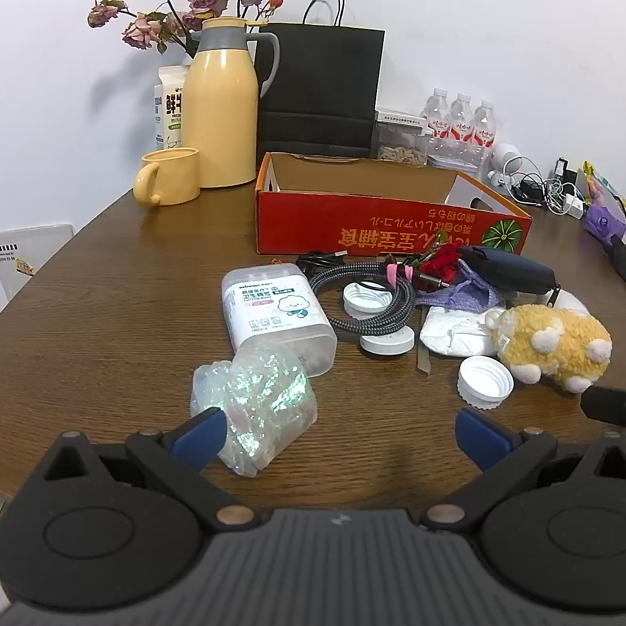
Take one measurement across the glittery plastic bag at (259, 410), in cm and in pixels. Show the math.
Actual size ≈ 4.9 cm
Edges: (227, 361), (284, 447)
Size in pixels = √((284 − 227)² + (447 − 361)²) = 103 px
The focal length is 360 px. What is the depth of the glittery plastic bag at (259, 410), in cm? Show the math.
Distance from the camera = focal length × actual size ÷ size in pixels = 360 × 4.9 ÷ 103 = 17.1 cm
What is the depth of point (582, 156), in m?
0.801
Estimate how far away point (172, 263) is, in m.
0.349
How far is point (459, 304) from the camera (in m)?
0.298
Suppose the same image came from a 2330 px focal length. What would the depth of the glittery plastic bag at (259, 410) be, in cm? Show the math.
Distance from the camera = focal length × actual size ÷ size in pixels = 2330 × 4.9 ÷ 103 = 110.8 cm
